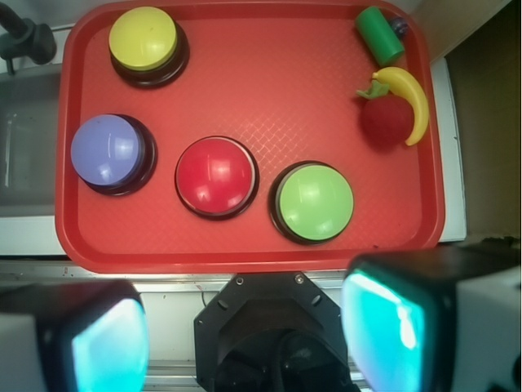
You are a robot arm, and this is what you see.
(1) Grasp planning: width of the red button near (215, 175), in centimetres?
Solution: Approximately 7.8 cm
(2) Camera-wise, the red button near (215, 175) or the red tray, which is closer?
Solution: The red button
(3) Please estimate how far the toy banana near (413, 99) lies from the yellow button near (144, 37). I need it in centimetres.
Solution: Approximately 27.9 cm
